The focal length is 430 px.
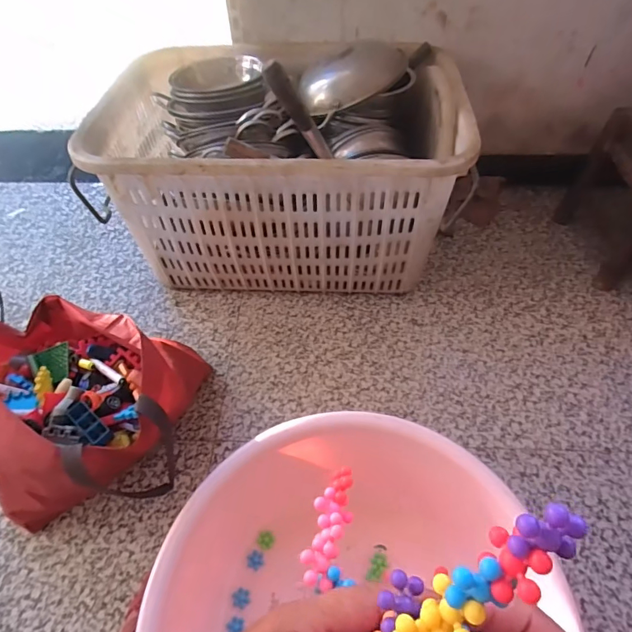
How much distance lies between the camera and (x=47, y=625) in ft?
2.058

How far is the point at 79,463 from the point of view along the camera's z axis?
1.639 ft

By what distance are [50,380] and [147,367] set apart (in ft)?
0.603

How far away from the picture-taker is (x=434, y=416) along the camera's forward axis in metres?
0.806

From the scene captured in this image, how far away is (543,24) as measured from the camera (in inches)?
38.30

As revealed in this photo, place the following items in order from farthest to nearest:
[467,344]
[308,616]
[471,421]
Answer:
1. [467,344]
2. [471,421]
3. [308,616]

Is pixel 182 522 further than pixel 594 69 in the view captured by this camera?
No

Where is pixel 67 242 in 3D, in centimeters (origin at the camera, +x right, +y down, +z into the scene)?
(-65.9, -19.5, 113.1)

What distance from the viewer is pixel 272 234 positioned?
819 millimetres

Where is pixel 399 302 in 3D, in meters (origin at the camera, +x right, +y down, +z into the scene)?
(0.191, -0.030, 0.982)

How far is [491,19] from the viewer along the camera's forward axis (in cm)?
96.5

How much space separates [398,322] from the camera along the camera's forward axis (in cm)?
94.6

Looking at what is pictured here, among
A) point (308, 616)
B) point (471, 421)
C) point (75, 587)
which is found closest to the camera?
point (308, 616)

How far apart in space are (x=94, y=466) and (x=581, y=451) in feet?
2.568

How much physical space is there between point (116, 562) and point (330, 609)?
636 millimetres

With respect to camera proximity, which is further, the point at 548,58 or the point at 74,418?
the point at 548,58

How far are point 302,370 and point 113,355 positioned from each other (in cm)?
35.9

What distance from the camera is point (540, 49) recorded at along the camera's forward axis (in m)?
1.012

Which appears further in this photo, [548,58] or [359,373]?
[548,58]

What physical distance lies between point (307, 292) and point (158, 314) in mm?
347

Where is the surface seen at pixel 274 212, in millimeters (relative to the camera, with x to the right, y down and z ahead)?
(-75, -189, 776)

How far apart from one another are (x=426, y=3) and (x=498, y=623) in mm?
1122

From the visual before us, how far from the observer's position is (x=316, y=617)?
0.185 metres
